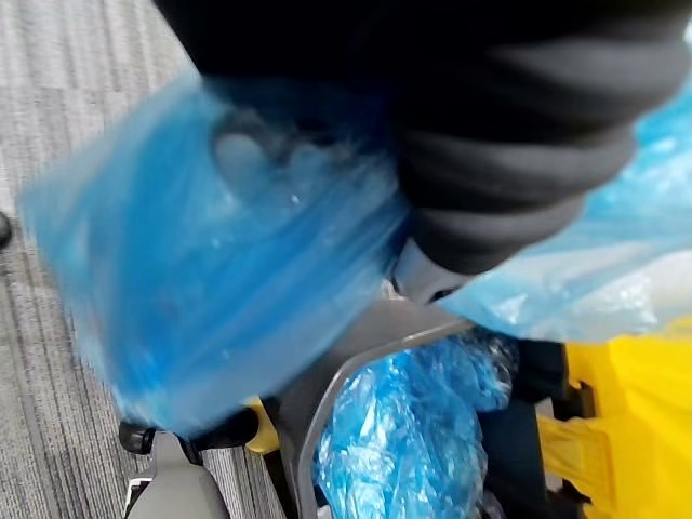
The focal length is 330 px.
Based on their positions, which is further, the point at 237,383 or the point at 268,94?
the point at 237,383

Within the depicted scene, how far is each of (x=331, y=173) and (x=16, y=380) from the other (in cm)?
63.0

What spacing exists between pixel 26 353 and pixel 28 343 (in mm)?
14

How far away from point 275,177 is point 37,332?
1.957ft

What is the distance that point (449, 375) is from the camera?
354 millimetres

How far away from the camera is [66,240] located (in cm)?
11.4

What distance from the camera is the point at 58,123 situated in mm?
473

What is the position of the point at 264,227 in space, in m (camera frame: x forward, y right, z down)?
(0.086, -0.024, -0.011)

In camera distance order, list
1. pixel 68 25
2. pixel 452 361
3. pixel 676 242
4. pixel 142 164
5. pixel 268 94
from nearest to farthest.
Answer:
pixel 268 94 < pixel 142 164 < pixel 676 242 < pixel 452 361 < pixel 68 25

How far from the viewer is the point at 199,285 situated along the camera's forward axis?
101 millimetres

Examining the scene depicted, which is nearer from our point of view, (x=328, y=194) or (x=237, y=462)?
(x=328, y=194)

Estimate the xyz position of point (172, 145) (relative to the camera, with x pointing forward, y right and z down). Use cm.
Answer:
(8.6, -4.9, -3.3)

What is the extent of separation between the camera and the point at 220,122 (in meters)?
0.078

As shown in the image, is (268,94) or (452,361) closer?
(268,94)

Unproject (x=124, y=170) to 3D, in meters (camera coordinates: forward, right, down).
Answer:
(0.096, -0.068, -0.029)

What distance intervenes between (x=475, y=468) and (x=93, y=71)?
0.758 meters

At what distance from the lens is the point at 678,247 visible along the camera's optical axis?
125 millimetres

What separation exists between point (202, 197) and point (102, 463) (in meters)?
0.625

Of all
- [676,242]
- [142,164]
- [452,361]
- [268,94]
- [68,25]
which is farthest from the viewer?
[68,25]

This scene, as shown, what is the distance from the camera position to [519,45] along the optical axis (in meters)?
0.041

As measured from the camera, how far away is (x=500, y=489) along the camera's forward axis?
379 millimetres

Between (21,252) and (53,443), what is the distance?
28.1 cm

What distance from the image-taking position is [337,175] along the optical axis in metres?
0.077
